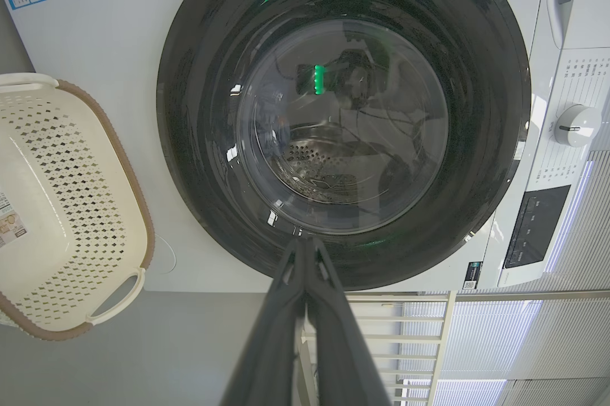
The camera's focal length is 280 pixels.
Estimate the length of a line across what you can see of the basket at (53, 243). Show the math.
Real size ≈ 28.6 cm
Edges: (53, 78), (53, 340)
Size in the image = 340 − 78 = 262 px
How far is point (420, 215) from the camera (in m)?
0.384
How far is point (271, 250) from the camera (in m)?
0.417
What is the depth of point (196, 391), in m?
0.760
